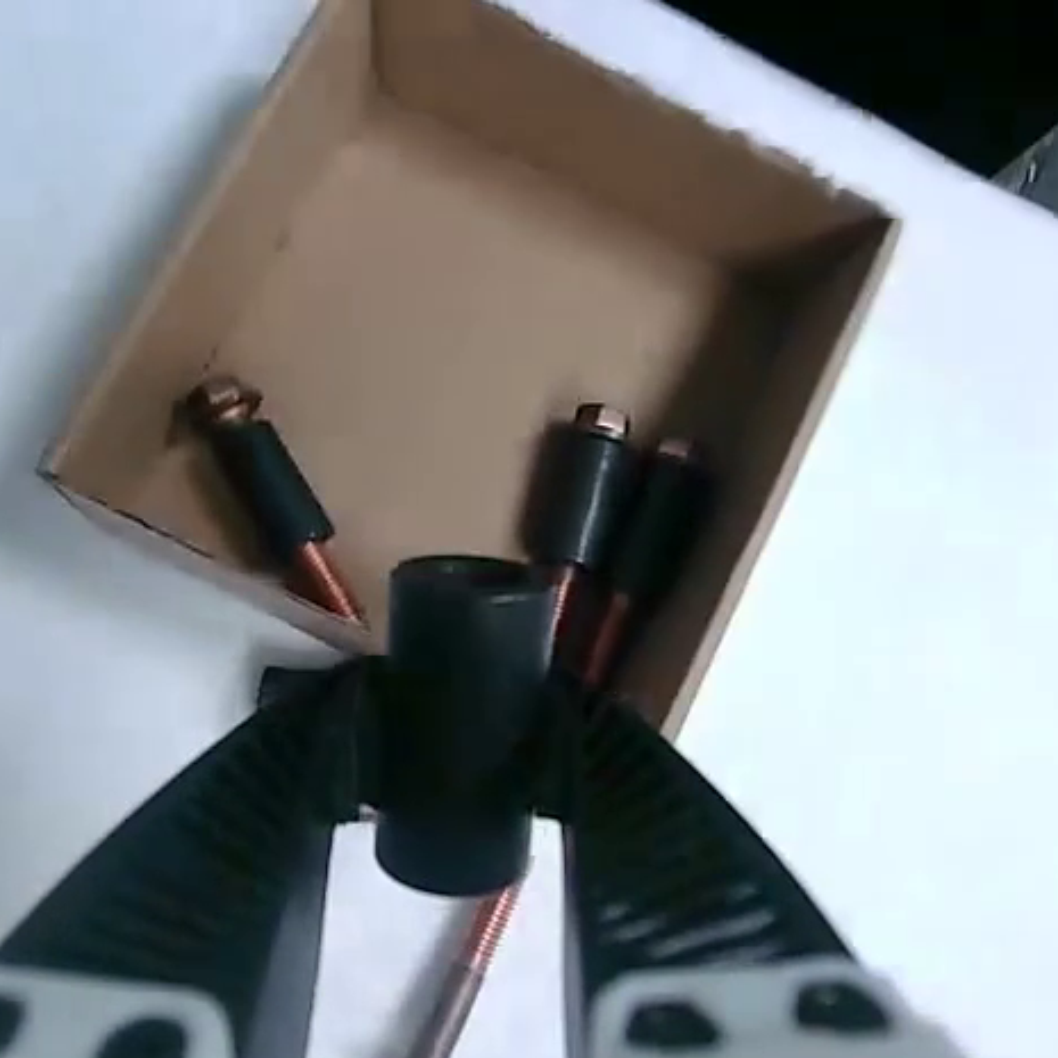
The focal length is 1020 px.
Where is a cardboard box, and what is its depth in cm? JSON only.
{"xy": [463, 233], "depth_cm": 29.2}
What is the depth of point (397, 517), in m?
0.271
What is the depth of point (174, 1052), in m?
0.073
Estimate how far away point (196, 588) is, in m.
0.258
